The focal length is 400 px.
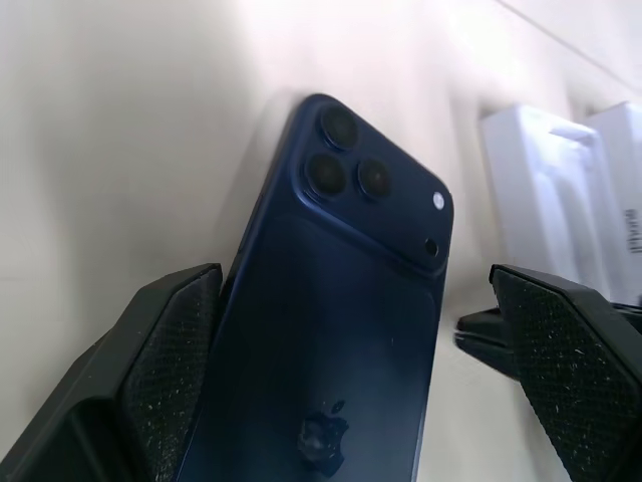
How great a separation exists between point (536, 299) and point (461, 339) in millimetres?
65

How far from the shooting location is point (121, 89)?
0.10 m

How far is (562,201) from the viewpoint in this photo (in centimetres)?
22.5

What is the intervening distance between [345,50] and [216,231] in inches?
3.61

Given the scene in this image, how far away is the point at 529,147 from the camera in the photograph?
0.650ft

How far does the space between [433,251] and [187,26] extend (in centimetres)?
10.9

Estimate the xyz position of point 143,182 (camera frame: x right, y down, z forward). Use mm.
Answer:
(-45, -15, 100)

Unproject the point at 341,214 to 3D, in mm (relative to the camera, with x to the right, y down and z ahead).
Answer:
(6, -9, 120)

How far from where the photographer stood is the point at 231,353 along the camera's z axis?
9.2 centimetres

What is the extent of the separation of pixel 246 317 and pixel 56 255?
4.4 cm

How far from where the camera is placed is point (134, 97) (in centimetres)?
10.2

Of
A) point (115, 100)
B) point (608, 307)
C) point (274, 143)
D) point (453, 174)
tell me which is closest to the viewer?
point (608, 307)

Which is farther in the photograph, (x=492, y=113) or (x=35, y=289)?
(x=492, y=113)

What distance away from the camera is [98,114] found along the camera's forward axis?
9.7 centimetres

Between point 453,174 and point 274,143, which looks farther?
point 453,174

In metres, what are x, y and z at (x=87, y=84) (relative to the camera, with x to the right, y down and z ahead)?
(-0.058, -0.039, 0.096)

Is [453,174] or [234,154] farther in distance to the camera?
[453,174]

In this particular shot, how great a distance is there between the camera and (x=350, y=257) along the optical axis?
12.2 centimetres

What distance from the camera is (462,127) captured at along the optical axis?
0.20 metres

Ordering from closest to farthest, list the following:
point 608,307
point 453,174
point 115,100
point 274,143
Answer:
point 608,307 < point 115,100 < point 274,143 < point 453,174

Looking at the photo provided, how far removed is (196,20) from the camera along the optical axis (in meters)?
0.12

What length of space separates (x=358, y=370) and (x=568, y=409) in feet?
0.19

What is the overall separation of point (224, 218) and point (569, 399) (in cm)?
9.1
